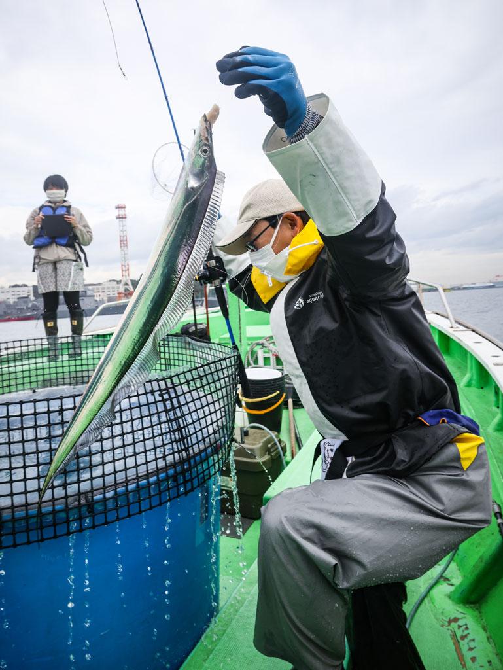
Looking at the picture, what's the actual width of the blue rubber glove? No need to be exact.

About 119mm.

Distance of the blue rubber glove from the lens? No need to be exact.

About 979mm.

